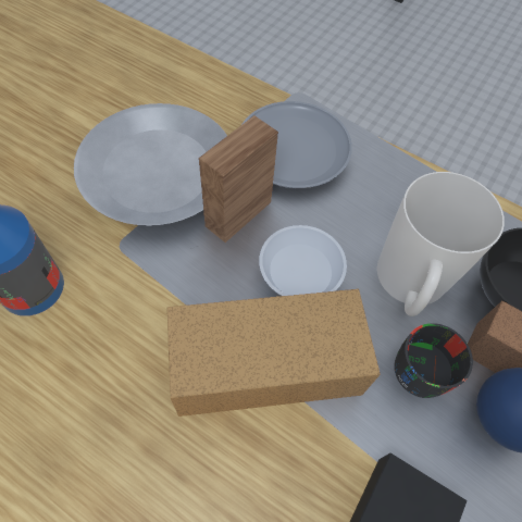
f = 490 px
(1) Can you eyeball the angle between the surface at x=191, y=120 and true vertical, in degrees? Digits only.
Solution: 59
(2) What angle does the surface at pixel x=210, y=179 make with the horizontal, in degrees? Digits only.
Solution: 90
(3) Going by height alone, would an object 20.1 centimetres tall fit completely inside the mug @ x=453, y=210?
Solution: No.
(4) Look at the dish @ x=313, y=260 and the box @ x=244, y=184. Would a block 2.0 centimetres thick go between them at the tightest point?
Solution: Yes.
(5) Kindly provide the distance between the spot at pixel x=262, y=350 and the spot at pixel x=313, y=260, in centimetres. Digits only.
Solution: 14.3
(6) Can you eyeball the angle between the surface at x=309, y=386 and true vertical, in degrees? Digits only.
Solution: 1
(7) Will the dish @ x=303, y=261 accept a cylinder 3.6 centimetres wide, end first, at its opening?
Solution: Yes.
